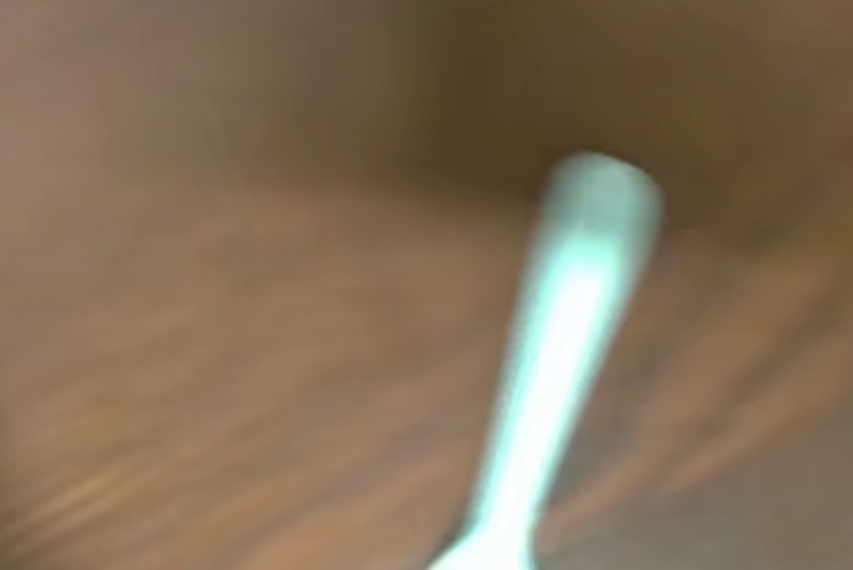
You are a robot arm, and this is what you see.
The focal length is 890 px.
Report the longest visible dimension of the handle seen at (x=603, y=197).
10.7cm.
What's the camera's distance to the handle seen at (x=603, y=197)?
24.3cm.
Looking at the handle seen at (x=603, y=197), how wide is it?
2.5cm.
